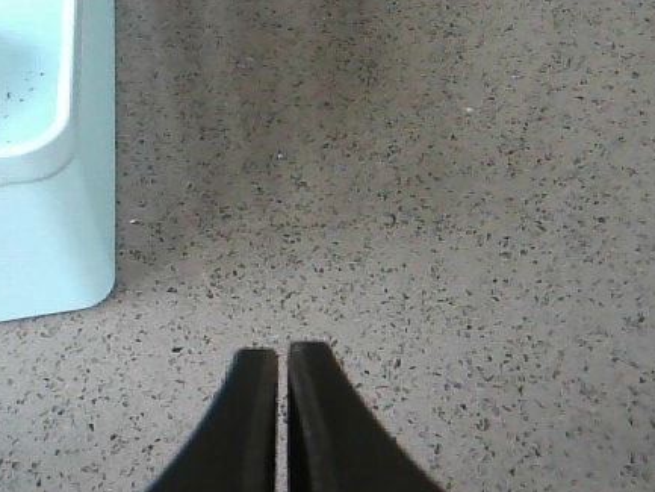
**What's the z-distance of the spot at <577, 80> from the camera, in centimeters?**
It's about 38.1 cm away.

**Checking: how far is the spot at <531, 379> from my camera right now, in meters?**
Looks like 0.284 m.

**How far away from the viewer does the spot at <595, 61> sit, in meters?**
Its depth is about 0.389 m.

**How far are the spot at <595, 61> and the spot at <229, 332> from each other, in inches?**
Somewhere around 9.4 in.

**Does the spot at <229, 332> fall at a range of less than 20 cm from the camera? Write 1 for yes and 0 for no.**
0

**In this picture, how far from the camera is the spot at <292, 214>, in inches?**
The spot at <292, 214> sits about 13.2 in away.

